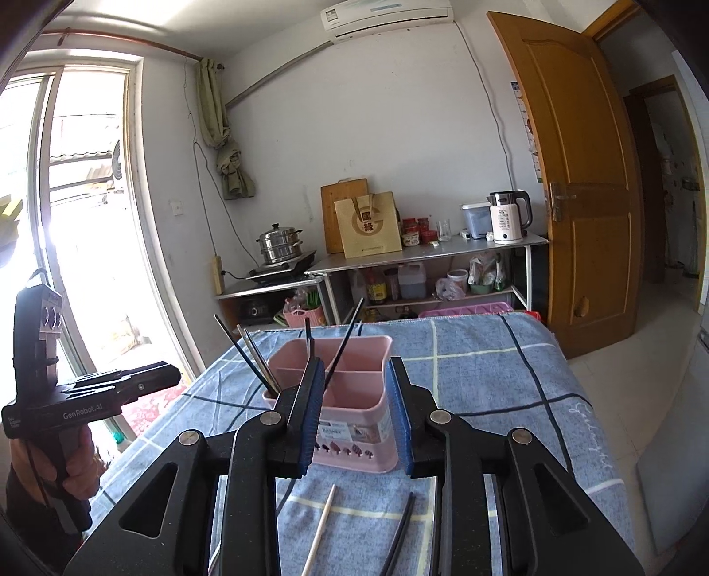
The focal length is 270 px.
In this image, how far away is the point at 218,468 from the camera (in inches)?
2.48

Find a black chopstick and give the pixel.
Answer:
[399, 532]

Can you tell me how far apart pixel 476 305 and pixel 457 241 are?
0.400 meters

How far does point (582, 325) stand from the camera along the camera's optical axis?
1.111 meters

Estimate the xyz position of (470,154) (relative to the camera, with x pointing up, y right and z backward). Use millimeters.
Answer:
(849, 701, -1348)

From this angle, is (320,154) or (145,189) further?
(320,154)

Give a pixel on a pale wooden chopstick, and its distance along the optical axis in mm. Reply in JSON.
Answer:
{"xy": [320, 527], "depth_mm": 212}

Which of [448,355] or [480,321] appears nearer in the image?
[448,355]

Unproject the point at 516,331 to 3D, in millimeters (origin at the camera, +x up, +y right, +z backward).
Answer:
(-68, 333, -480)

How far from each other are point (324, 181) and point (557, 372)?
164.2cm

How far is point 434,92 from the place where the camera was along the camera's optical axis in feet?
4.117

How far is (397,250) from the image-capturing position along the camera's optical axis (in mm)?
1416

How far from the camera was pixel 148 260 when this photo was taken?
1177 mm

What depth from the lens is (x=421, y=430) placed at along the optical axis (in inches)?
2.99

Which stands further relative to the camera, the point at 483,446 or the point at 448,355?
the point at 448,355

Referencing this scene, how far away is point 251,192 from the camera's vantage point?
1737 millimetres

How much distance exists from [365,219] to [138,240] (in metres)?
1.284

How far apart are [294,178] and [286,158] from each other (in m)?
0.155

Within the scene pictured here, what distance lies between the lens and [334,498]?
0.251 m
